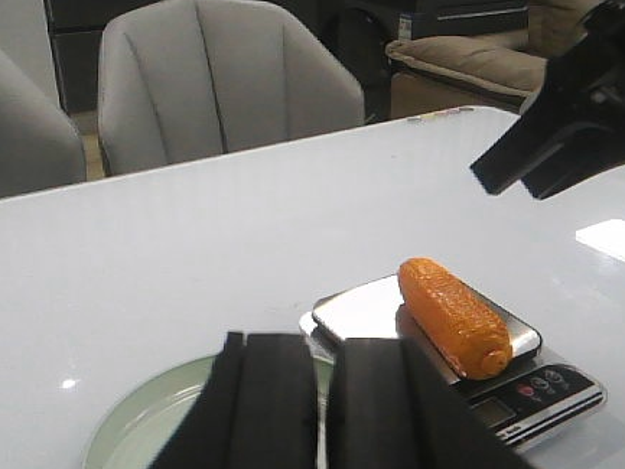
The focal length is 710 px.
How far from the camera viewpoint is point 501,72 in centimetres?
183.6

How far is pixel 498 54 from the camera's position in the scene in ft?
6.232

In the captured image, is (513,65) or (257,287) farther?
(513,65)

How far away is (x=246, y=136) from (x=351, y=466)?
1.257 m

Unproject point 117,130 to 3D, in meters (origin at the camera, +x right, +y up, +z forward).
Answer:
(-0.305, 0.163, 1.115)

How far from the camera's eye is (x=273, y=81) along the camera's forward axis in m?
1.305

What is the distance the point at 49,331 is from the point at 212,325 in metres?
0.138

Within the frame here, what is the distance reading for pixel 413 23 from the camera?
2.106m

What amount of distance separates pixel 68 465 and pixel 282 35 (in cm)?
98.2

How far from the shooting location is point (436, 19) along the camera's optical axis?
2.126 m

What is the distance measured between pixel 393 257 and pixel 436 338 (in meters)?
0.227

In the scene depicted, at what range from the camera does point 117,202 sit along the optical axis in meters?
0.852

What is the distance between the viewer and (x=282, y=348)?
11.0cm

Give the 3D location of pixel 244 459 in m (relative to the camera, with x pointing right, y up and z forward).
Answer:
(-0.008, -0.027, 0.085)

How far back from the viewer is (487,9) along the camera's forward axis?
2.190m

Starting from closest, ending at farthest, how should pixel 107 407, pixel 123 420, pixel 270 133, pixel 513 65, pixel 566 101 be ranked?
pixel 566 101
pixel 123 420
pixel 107 407
pixel 270 133
pixel 513 65

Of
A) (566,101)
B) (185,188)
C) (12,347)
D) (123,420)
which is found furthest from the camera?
(185,188)

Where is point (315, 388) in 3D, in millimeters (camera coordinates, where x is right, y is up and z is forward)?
(0, -22, 104)

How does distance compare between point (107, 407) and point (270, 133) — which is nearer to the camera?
point (107, 407)

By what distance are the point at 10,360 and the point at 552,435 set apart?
16.39 inches

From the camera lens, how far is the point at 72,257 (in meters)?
0.732

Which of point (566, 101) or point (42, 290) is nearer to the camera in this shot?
point (566, 101)

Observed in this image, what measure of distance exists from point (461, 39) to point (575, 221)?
135.0 centimetres
